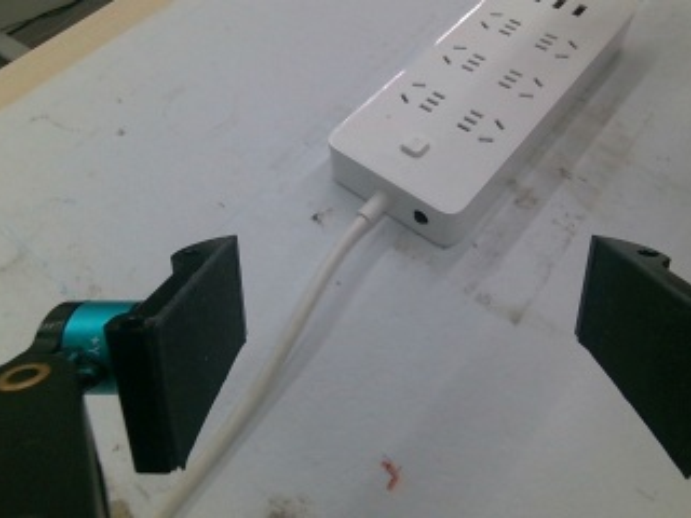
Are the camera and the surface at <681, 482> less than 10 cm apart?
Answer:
no
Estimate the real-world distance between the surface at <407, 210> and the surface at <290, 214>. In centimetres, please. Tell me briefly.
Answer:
Approximately 6.9 cm.
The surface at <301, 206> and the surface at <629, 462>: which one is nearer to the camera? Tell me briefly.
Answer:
The surface at <629, 462>, it seems.
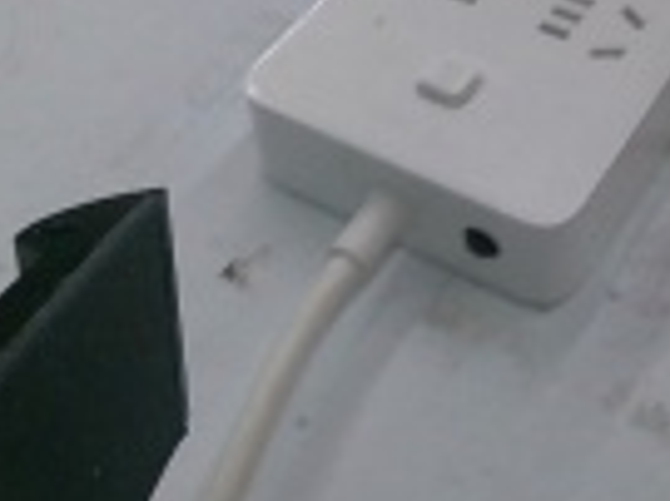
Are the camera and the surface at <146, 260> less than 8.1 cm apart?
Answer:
no
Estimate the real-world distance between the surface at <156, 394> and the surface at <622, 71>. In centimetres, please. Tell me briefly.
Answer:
Approximately 16.9 cm.
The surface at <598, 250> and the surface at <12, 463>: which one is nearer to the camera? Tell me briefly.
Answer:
The surface at <12, 463>, it seems.
